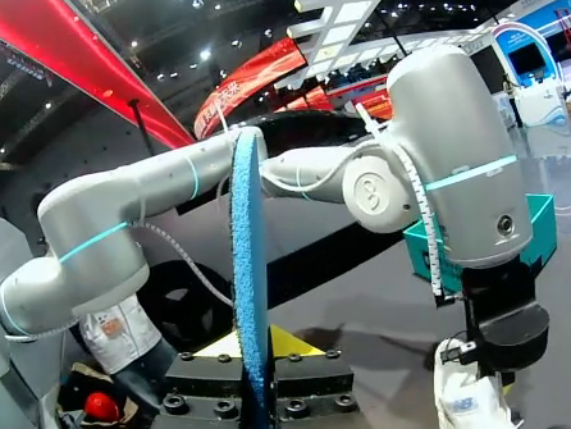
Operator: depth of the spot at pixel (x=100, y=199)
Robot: 31 centimetres.
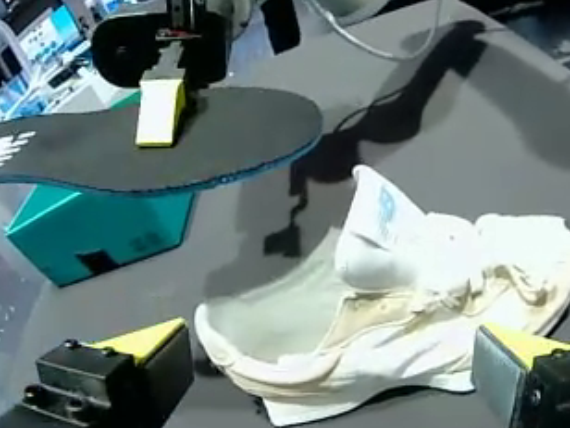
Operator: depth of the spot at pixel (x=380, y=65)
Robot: 67 centimetres.
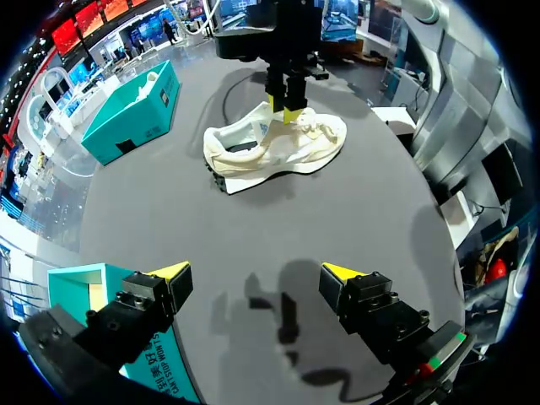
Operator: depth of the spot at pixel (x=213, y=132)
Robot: 27 centimetres.
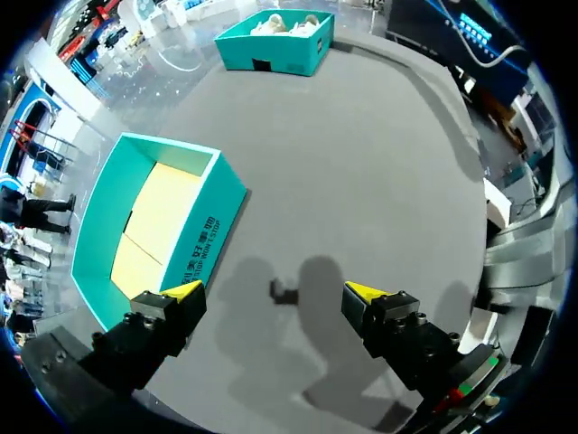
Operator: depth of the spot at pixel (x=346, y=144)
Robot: 38 centimetres.
